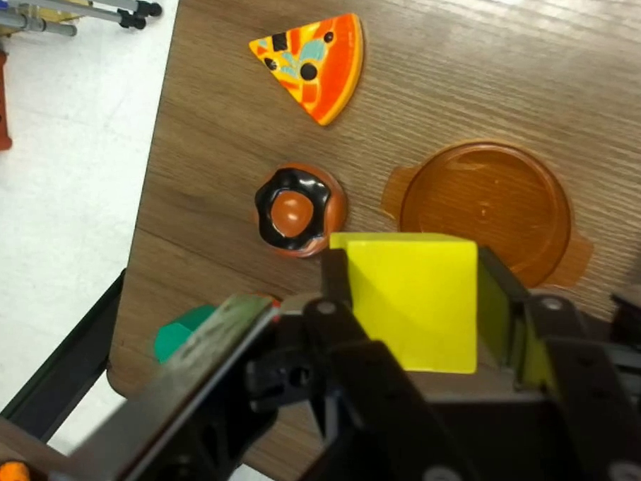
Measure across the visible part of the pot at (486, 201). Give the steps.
Physical size ≈ 9.8 cm
Endpoints: (407, 167), (592, 247)
Apparent size = √((592 - 407)² + (247 - 167)²) = 202 px
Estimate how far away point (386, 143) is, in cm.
31.2
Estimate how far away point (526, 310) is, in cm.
12.8
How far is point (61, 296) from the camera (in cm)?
134.3
